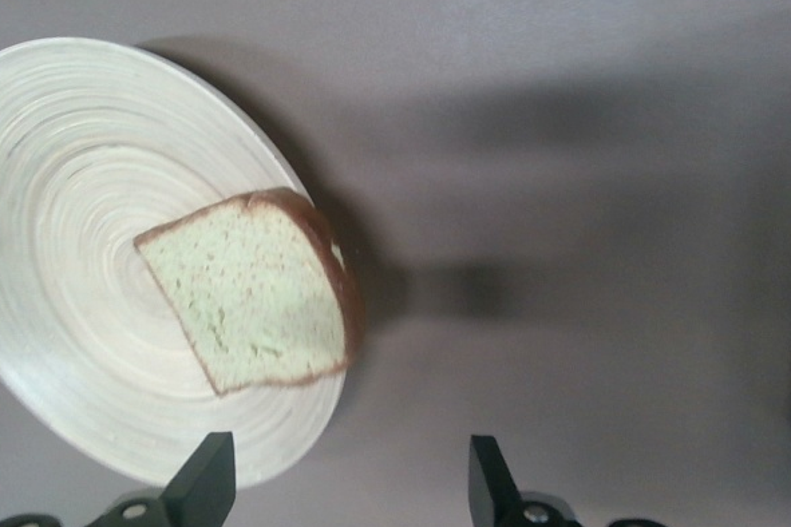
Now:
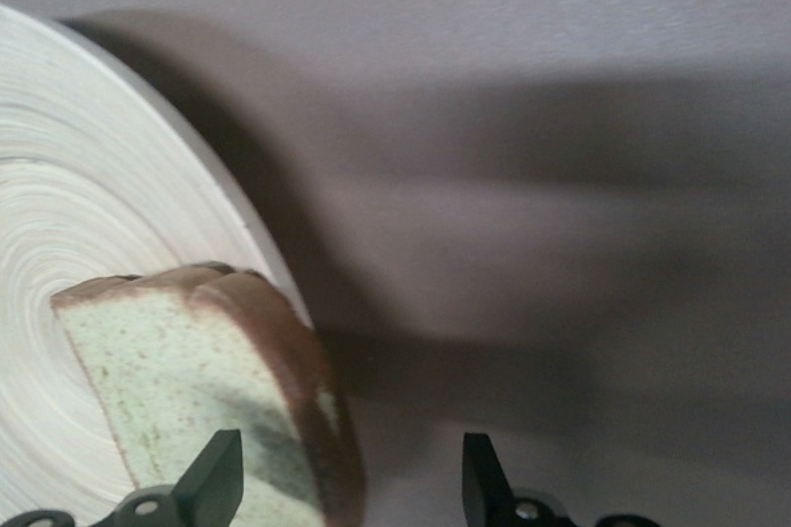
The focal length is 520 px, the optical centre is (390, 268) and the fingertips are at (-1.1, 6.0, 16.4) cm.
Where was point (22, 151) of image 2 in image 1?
[104, 140]
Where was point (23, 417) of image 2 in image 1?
[104, 347]
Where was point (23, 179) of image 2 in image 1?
[103, 161]
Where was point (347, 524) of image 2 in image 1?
[357, 328]
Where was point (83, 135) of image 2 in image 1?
[154, 121]
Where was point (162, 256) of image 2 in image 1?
[210, 198]
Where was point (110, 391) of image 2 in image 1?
[183, 297]
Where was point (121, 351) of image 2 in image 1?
[193, 260]
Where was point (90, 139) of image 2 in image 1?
[158, 123]
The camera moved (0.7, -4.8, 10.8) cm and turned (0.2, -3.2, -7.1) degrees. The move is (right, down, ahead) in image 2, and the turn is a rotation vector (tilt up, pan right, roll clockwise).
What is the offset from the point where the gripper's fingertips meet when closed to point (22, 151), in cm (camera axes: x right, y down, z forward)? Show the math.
In image 1: (104, 140)
Lens distortion: small
With the camera's turn undone = (104, 140) rotated by (-0.2, 3.2, 7.1) degrees = (158, 114)
Shift in x = 158 - 22 = 136 px
Pixels from centre = 158 - 390 = -232 px
Depth = (focal length * move right - pixels from centre * move ahead) / shift = (520 * 0.7 - (-232) * 10.8) / 136 = (364 - (-2505.6)) / 136 = 2869.6 / 136 = 21.1 cm
Right of the camera: about -15.2 cm
Down from the camera: about -4.8 cm
Offset = (right, down, depth) - fingertips = (-15.2, -4.8, 21.1) - (-1.1, 6.0, 16.4) = (-14.1, -10.8, 4.7) cm
Is that point where the fingertips would close? no
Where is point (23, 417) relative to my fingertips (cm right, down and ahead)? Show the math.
In image 1: (104, 347)
Lens distortion: small
With the camera's turn undone = (104, 347) rotated by (-0.2, 3.2, 7.1) degrees = (133, 313)
Shift in x = 133 - 23 = 110 px
Pixels from centre = 133 - 390 = -257 px
Depth = (focal length * move right - pixels from centre * move ahead) / shift = (520 * 0.7 - (-257) * 10.8) / 110 = (364 - (-2775.6)) / 110 = 3139.6 / 110 = 28.5 cm
Right of the camera: about -20.4 cm
Down from the camera: about 8.3 cm
Offset = (right, down, depth) - fingertips = (-20.4, 8.3, 28.5) - (-1.1, 6.0, 16.4) = (-19.3, 2.3, 12.1) cm
Is that point where the fingertips would close? no
